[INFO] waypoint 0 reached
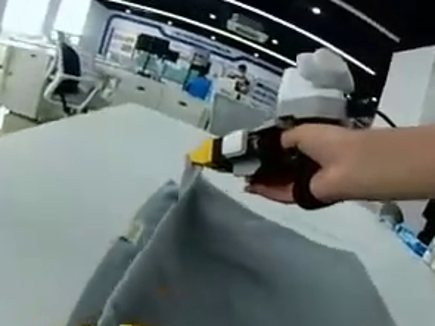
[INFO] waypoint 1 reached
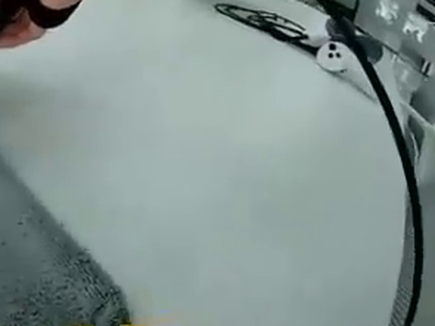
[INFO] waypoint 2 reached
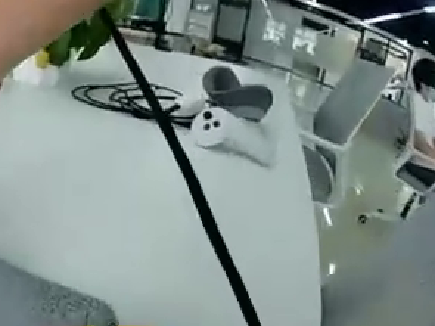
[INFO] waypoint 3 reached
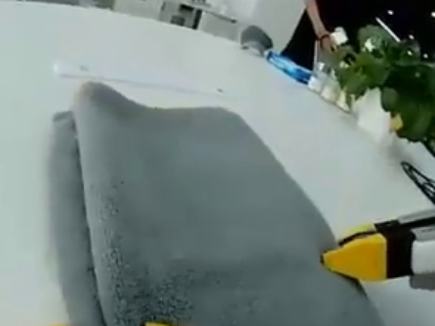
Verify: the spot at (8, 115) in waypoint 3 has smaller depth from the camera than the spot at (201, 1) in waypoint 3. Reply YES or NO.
YES
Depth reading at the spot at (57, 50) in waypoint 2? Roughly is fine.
Maybe 0.50 m.
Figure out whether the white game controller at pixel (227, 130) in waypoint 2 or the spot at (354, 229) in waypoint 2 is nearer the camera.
That would be the white game controller at pixel (227, 130) in waypoint 2.
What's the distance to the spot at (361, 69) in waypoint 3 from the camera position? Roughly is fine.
0.70 m, roughly.
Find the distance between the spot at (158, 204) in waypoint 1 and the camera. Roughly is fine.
Depth: 0.18 m.
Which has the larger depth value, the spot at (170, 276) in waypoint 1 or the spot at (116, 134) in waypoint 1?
The spot at (116, 134) in waypoint 1 is deeper.
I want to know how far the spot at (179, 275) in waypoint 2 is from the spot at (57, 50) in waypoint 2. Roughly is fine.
It's about 0.47 m.
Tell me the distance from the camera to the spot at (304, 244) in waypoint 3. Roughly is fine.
Its depth is about 0.20 m.
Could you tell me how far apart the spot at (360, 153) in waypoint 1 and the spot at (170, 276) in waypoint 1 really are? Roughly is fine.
Estimated: 0.27 m.
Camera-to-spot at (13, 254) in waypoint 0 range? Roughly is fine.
Maybe 0.18 m.
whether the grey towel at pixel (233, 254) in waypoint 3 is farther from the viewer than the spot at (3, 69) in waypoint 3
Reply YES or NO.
NO
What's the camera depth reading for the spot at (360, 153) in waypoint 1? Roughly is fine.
0.33 m.
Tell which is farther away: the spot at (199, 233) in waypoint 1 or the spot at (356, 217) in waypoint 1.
The farther one is the spot at (356, 217) in waypoint 1.
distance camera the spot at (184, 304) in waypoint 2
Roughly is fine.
Roughly 0.21 m.
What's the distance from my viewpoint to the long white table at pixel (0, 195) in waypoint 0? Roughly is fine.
It's about 0.23 m away.
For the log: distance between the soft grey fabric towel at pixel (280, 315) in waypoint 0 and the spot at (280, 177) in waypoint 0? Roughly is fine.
Somewhere around 0.13 m.
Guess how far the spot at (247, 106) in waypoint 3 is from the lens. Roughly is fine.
Somewhere near 0.46 m.
